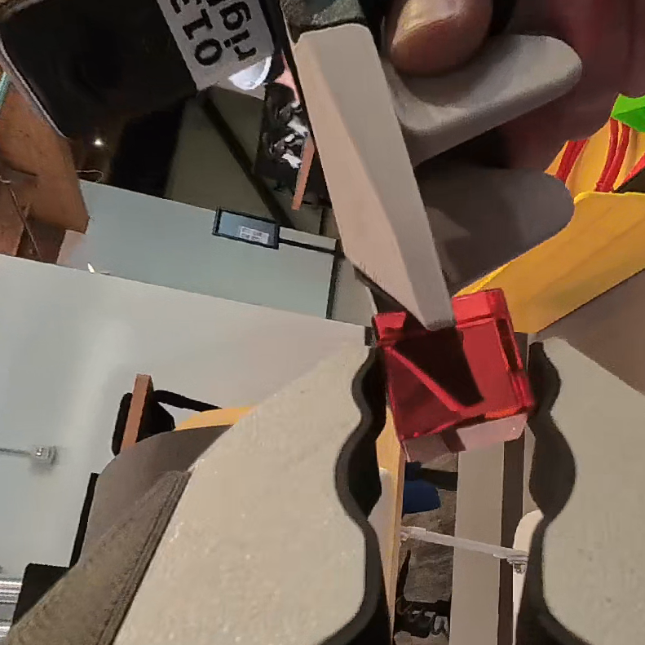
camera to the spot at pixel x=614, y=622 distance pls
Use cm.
Roughly 6.2 cm
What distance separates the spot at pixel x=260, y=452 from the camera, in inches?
Roughly 3.9 in
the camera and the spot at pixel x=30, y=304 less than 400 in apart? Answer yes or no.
Yes
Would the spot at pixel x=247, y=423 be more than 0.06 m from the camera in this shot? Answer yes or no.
Yes
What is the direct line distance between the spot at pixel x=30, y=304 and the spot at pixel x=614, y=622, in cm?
Roughly 539.7 cm
